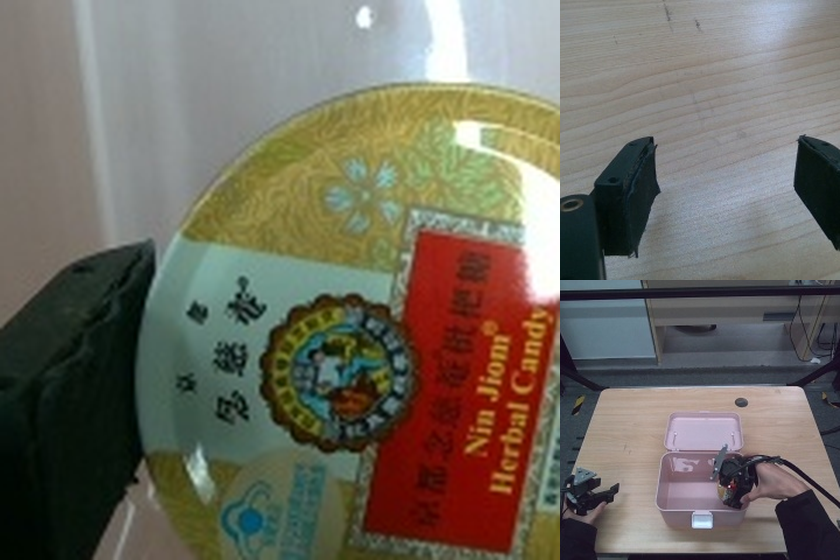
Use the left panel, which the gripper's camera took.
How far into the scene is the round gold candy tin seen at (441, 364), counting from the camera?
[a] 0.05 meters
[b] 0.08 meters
b
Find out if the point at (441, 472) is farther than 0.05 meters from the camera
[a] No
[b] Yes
b
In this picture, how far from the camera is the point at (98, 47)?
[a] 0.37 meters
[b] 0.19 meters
b
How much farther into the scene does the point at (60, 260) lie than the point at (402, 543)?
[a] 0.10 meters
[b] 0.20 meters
a
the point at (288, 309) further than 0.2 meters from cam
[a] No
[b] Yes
a
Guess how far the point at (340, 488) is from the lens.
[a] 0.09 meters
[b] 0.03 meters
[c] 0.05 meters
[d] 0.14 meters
a
